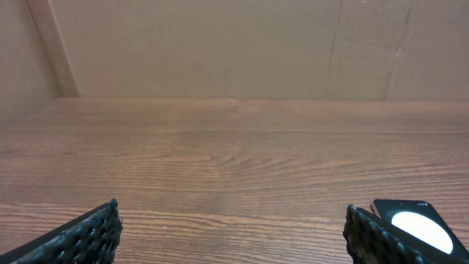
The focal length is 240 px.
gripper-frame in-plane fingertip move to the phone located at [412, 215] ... 21.8 cm right and 14.6 cm down
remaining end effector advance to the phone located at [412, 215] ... 14.4 cm
